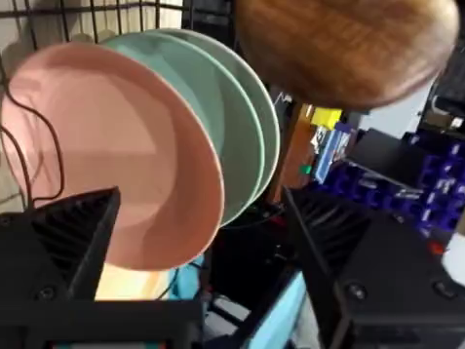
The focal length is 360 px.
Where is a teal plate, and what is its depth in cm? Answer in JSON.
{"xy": [205, 82], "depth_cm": 26.5}
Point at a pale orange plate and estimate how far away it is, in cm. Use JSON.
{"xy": [137, 147], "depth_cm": 25.7}
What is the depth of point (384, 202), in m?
3.45
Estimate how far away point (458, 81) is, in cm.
285.9
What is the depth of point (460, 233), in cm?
314.2
